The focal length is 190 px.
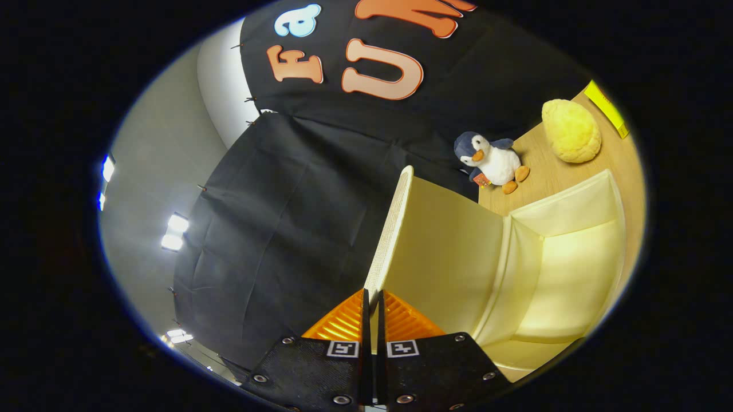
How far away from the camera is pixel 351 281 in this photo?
2.627 feet

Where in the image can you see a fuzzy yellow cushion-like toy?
[571,130]

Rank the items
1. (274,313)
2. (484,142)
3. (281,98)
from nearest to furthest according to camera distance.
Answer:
1. (484,142)
2. (274,313)
3. (281,98)

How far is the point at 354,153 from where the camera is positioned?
936mm

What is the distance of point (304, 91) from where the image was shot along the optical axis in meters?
0.731

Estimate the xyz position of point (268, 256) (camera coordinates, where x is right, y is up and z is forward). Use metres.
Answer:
(-0.496, -0.234, 0.781)

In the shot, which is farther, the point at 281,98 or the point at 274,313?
the point at 281,98

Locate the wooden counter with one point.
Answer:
(550,171)

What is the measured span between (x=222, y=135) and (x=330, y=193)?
241.0 cm

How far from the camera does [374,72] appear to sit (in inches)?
19.83

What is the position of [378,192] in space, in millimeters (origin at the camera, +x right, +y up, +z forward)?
(33, 119, 932)

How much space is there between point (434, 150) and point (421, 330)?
90.1 cm

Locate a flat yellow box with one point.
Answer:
[606,107]

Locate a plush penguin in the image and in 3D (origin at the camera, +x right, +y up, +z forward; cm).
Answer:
(489, 161), at (31.6, 15.9, 41.5)

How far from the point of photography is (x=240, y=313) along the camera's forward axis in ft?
2.114

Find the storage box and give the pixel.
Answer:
(572,274)

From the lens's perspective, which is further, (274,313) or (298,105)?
(298,105)

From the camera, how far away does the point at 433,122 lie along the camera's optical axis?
680mm

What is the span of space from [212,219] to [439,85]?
1.311m

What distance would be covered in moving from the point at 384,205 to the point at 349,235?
0.782 ft

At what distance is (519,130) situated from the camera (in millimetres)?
472

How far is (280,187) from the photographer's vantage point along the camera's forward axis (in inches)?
35.66
